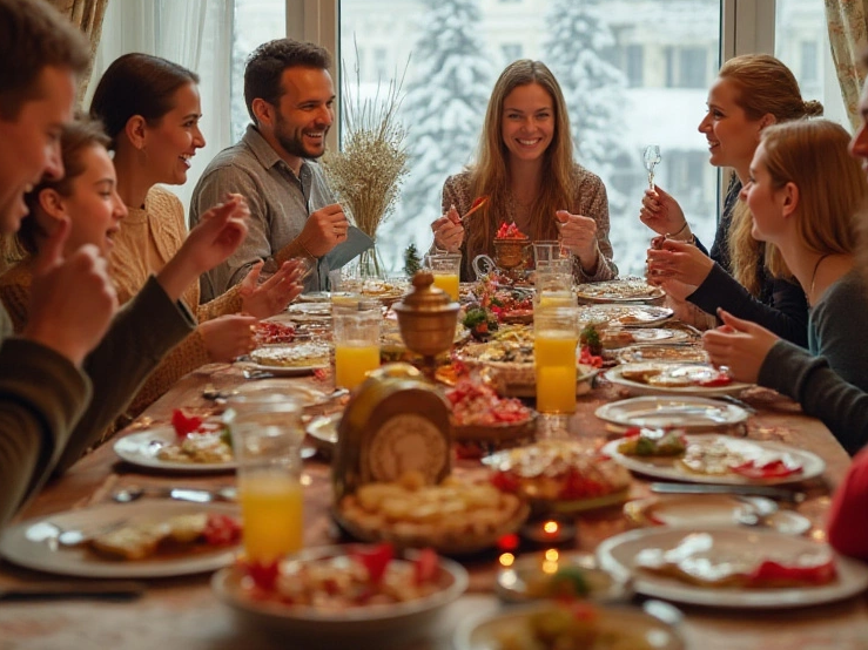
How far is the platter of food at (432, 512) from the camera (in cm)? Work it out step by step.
Opposite edges: (335, 512), (529, 512)
Actual span across the view ≈ 21.1 cm
Span in pixels = 529 − 335 = 194 px
Focal length ≈ 1310 px
Depth = focal length × actual span / span in pixels = 1310 × 21.1 / 194 = 142.5 cm
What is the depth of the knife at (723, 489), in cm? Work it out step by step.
Opposite edges: (649, 485), (805, 497)
Actual span across the view ≈ 19.7 cm
Span in pixels = √((805 − 649)² + (497 − 485)²) = 156 px
Depth = focal length × actual span / span in pixels = 1310 × 19.7 / 156 = 165.4 cm
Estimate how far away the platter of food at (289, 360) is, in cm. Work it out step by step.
Opposite edges: (248, 359), (331, 353)
Actual span across the view ≈ 17.1 cm
Span in pixels = √((331 − 248)² + (359 − 353)²) = 83 px
Depth = focal length × actual span / span in pixels = 1310 × 17.1 / 83 = 269.9 cm
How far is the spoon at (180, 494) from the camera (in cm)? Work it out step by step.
Opposite edges: (111, 495), (235, 495)
Actual span across the view ≈ 15.5 cm
Span in pixels = 235 − 111 = 124 px
Depth = focal length × actual span / span in pixels = 1310 × 15.5 / 124 = 163.8 cm
